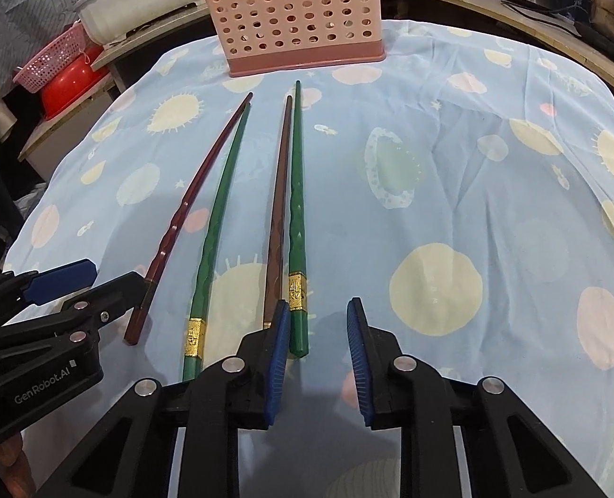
Of the spot at (210, 235) and the spot at (210, 121), the shallower in depth is the spot at (210, 235).
Comparing the spot at (310, 434) and the spot at (126, 56), the more distant object is the spot at (126, 56).
Seen from the camera, the spot at (461, 392) lies at a depth of 68 millimeters.
The estimated depth of the spot at (408, 67) from the camera is 242 millimeters.
distance from the spot at (310, 434) to the spot at (210, 235) is roughly 119 millimeters
From the look of it, the spot at (365, 45) is 254 millimeters from the camera.
